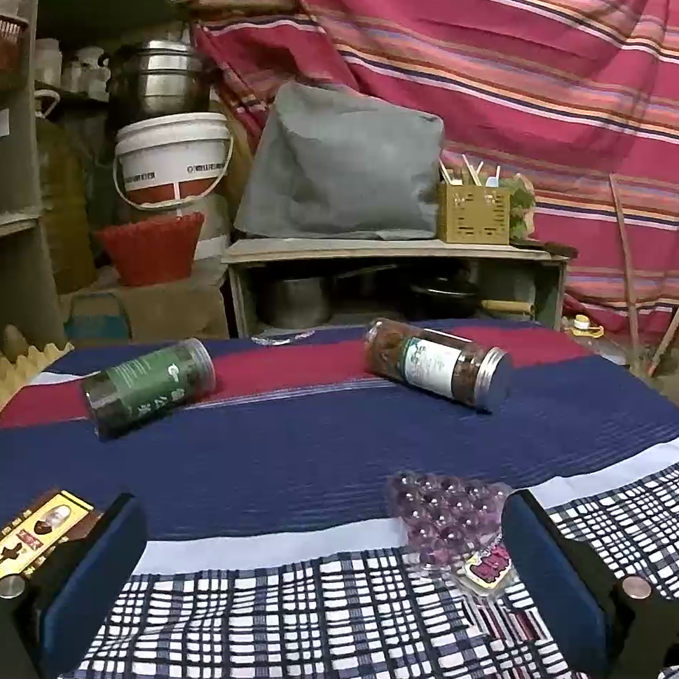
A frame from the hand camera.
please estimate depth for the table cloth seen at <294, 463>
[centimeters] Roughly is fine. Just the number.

33

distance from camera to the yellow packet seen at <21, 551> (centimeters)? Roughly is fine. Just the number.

21

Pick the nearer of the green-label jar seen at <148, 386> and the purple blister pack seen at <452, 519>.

purple blister pack

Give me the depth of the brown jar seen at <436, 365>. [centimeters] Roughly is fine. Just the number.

38

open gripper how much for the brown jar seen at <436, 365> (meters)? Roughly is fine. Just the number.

0.06

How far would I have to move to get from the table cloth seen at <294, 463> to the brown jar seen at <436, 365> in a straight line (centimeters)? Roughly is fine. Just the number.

16

